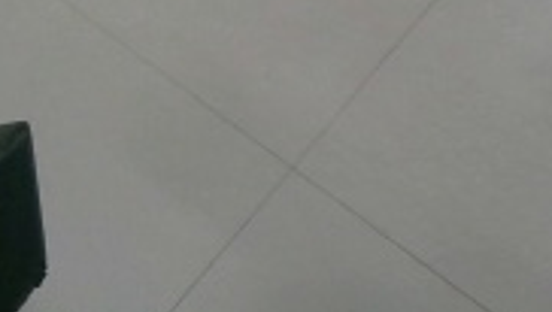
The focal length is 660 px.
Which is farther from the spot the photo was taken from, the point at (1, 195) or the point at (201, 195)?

The point at (201, 195).

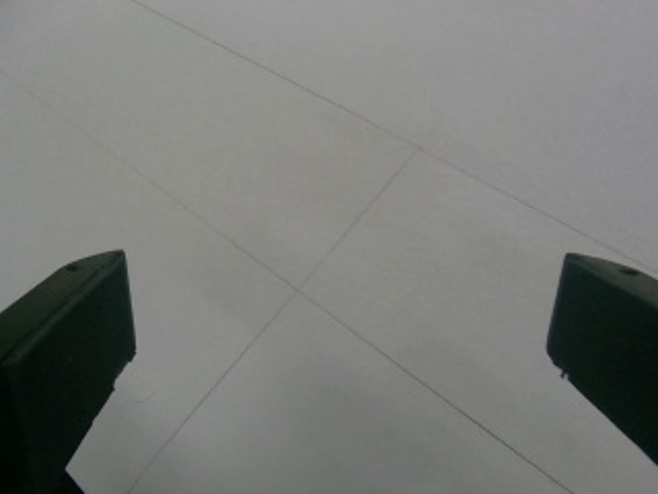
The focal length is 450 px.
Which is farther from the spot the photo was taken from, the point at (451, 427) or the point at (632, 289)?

The point at (451, 427).

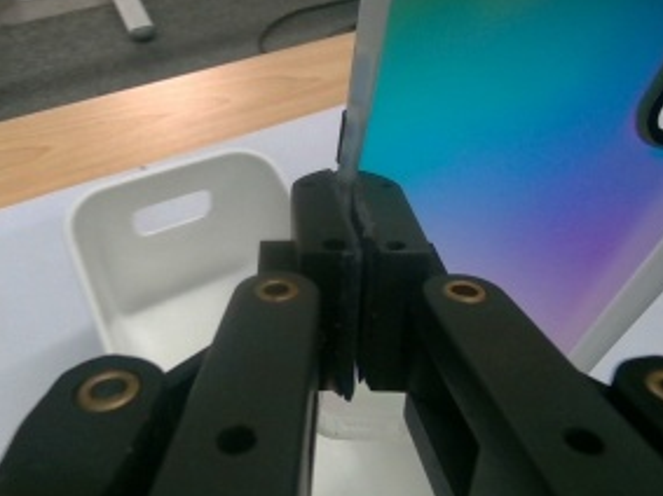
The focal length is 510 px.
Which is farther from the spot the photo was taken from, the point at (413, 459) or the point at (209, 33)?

The point at (209, 33).

